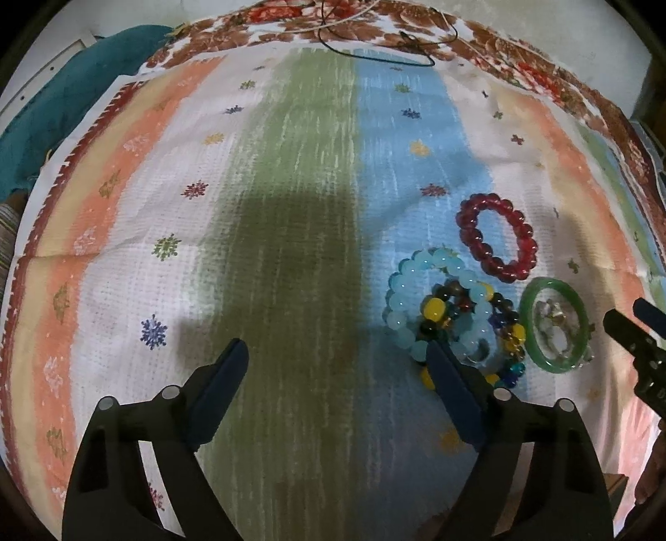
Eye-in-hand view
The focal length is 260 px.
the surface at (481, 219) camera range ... 17.1 cm
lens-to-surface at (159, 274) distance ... 14.3 cm
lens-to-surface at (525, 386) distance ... 12.5 cm
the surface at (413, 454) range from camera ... 11.2 cm
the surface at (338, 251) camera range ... 15.9 cm
